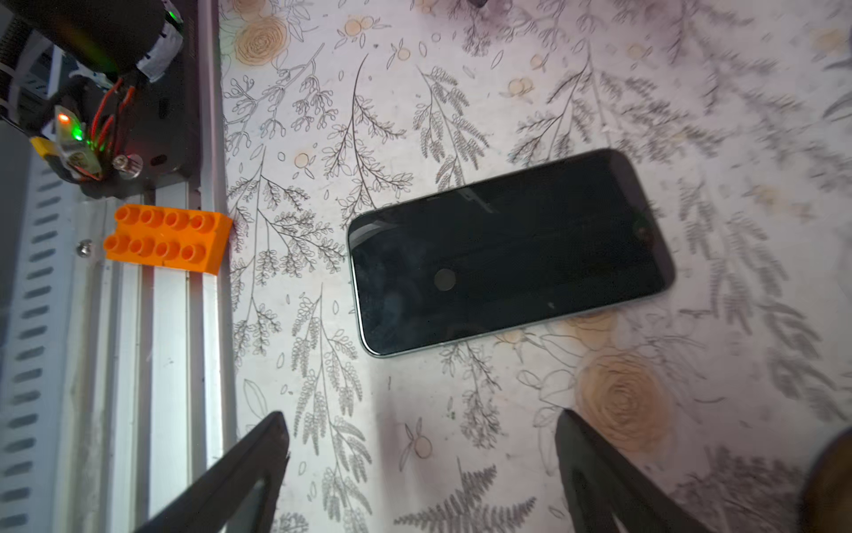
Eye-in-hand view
If someone wants the gripper to touch the phone, which way, right or left, should they move it in the camera's view?
(1) left (2) right
(2)
If the gripper visits the phone and then comes home, is the outward part of the trip rightward as seen from the wrist camera?
(1) no (2) yes
(2)
